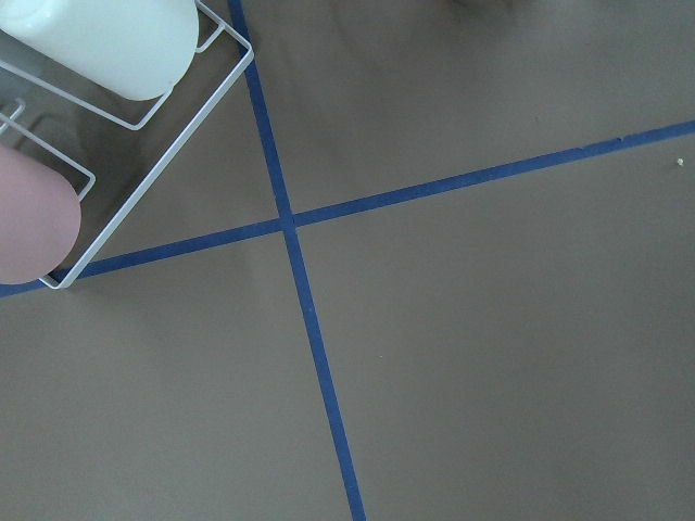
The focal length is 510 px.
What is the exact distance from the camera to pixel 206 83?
0.38 meters

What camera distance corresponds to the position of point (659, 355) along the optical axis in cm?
39.6

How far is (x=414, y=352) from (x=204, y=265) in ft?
0.57

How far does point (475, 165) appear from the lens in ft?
1.27

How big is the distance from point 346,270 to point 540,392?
17.8cm

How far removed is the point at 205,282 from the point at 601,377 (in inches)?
12.37

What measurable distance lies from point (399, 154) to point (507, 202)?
0.301ft

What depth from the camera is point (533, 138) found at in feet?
1.28

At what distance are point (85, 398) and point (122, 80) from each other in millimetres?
237

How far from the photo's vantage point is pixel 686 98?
395mm

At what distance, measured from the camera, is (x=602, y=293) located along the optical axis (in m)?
0.39

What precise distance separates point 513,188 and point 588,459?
0.22 m

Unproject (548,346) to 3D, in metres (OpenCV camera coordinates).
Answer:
(0.156, 0.065, 0.393)

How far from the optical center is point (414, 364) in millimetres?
389

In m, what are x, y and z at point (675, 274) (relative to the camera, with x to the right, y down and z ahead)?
(0.258, 0.008, 0.396)

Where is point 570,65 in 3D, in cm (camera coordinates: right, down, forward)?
(17.3, -15.4, 39.1)

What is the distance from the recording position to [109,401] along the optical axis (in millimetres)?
378

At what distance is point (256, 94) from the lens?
38.1 centimetres
